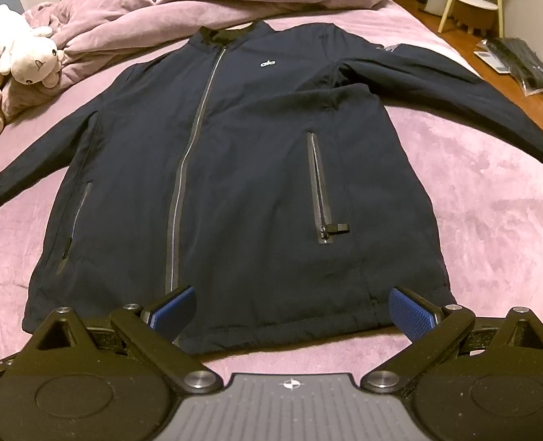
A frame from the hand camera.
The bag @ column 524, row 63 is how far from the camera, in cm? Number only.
116.0
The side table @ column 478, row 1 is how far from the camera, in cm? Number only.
133.4
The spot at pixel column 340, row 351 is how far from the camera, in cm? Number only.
27.3
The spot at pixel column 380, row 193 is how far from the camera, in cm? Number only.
33.8
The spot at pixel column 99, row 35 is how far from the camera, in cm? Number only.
69.1
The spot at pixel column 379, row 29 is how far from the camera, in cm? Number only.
60.9
